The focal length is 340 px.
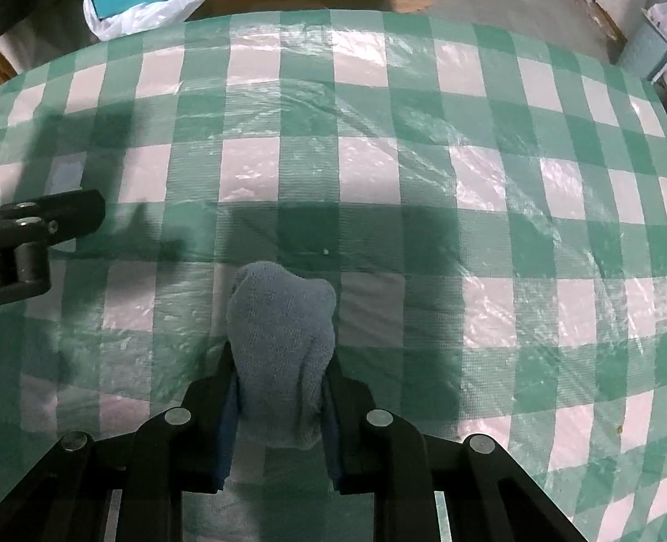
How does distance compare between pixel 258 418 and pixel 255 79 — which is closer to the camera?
pixel 258 418

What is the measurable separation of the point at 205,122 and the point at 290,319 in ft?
0.408

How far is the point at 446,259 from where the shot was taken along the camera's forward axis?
0.519 feet

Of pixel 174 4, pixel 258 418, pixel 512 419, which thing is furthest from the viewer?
pixel 174 4

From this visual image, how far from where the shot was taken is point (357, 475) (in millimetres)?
64

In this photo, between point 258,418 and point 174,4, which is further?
point 174,4

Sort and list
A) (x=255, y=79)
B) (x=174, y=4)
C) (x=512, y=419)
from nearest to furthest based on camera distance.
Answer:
(x=512, y=419)
(x=255, y=79)
(x=174, y=4)

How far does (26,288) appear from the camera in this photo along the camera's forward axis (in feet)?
0.207

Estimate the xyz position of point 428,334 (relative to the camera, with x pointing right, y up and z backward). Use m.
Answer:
(0.044, -0.029, -0.152)

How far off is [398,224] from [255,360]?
0.095m

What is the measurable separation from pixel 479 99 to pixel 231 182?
0.147 meters

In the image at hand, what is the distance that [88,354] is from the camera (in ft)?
0.454

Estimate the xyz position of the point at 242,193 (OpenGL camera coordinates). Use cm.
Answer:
(-4.4, 3.8, -16.0)

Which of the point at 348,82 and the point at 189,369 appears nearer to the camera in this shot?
the point at 189,369

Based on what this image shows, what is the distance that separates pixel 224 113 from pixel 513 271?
0.560ft

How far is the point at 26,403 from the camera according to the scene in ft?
0.408

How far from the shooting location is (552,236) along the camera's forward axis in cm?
16.0

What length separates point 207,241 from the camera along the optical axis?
155mm

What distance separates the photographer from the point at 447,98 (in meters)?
0.167

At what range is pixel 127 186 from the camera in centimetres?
15.6

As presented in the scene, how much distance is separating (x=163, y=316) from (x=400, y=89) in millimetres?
170

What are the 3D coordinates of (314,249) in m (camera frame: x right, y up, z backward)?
(-0.009, 0.010, -0.157)

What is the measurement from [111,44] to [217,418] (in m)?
0.242
